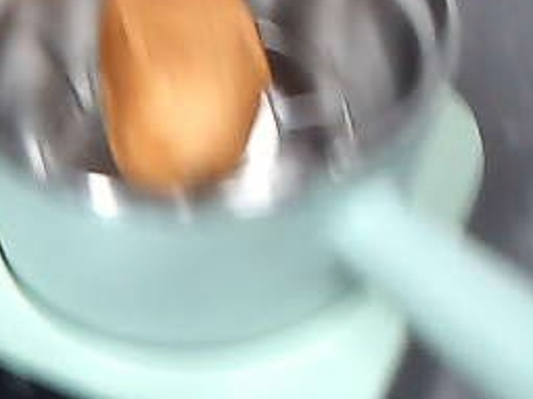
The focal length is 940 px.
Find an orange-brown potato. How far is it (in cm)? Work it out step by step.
Pixel: (184, 76)
Edges: (101, 66), (266, 66)
Size in pixels = 266 − 101 = 165 px
True size ≈ 5.2 cm
Depth = focal length × true size ÷ size in pixels = 940 × 5.2 ÷ 165 = 29.6 cm
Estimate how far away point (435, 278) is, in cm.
25.5
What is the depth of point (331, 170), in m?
0.249
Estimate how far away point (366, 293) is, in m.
0.329
